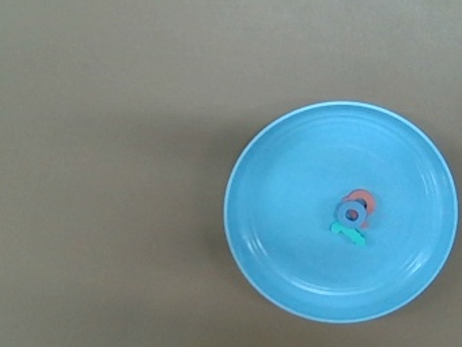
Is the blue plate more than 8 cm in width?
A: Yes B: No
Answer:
A
